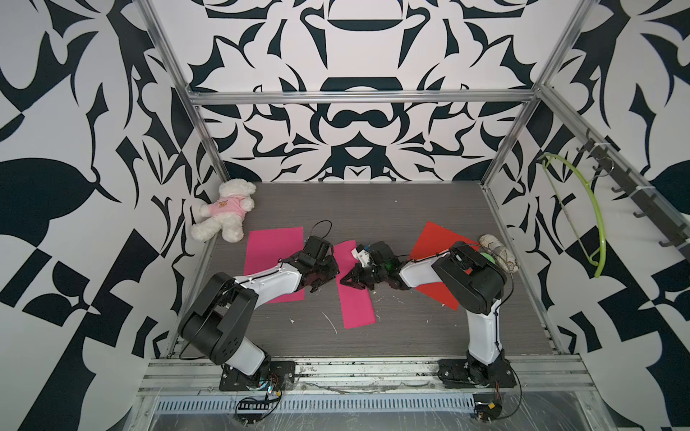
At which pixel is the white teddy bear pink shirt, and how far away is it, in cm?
(226, 215), 101.5 cm
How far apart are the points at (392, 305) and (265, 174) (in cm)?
78.9
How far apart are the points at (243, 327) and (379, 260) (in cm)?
44.2
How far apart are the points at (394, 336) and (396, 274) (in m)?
0.23
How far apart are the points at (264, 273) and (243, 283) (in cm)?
7.4
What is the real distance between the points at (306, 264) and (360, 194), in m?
0.59
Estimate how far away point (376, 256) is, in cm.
80.6
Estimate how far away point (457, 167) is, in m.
1.22
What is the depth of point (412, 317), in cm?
86.2
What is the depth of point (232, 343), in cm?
45.8
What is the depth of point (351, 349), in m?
0.81
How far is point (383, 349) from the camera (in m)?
0.81
